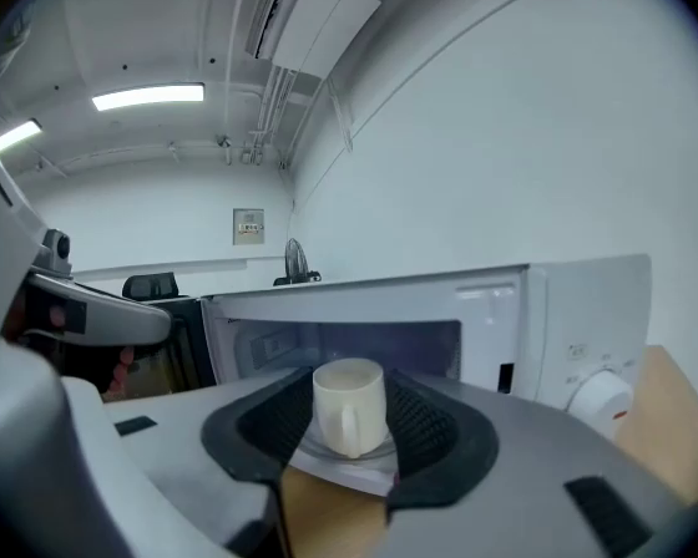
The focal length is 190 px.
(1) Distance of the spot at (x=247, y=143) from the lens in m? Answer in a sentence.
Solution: The estimated depth of the spot at (x=247, y=143) from the camera is 2.04 metres.
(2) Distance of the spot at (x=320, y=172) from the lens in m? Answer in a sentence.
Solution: The estimated depth of the spot at (x=320, y=172) from the camera is 1.78 metres.
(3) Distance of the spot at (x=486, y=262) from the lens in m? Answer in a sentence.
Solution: The estimated depth of the spot at (x=486, y=262) from the camera is 0.59 metres.
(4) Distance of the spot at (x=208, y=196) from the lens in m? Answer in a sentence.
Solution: The estimated depth of the spot at (x=208, y=196) from the camera is 2.12 metres.
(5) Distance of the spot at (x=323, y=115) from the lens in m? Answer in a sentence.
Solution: The estimated depth of the spot at (x=323, y=115) from the camera is 1.62 metres.
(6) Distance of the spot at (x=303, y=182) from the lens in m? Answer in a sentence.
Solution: The estimated depth of the spot at (x=303, y=182) from the camera is 2.23 metres.
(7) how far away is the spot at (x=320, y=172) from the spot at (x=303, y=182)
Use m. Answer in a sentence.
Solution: Going straight from the spot at (x=303, y=182) to the spot at (x=320, y=172) covers 0.56 metres.
